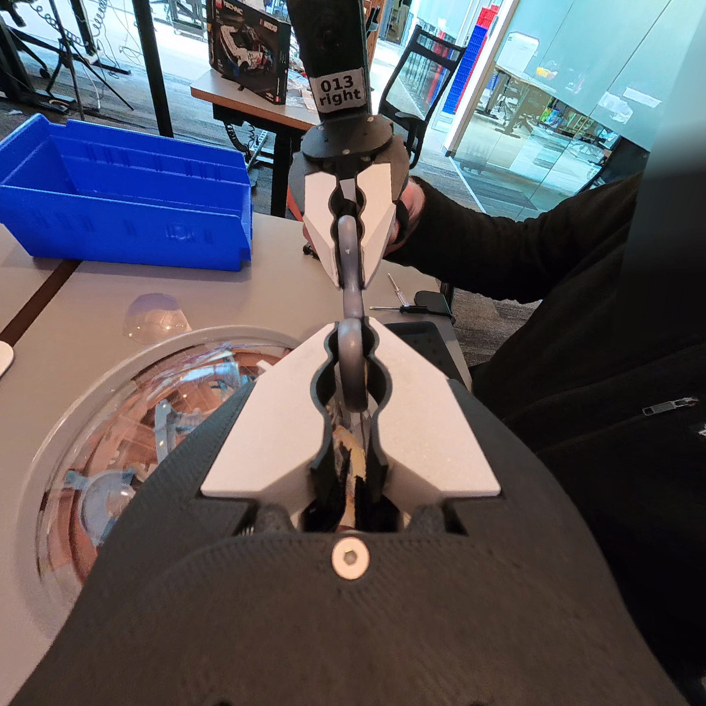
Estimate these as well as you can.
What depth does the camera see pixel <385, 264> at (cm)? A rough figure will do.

60 cm

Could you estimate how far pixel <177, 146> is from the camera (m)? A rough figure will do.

0.49 m

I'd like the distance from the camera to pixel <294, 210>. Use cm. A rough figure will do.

200 cm

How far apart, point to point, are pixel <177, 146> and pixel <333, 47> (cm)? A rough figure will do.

43 cm

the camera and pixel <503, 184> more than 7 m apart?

no

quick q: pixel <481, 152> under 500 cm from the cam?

yes

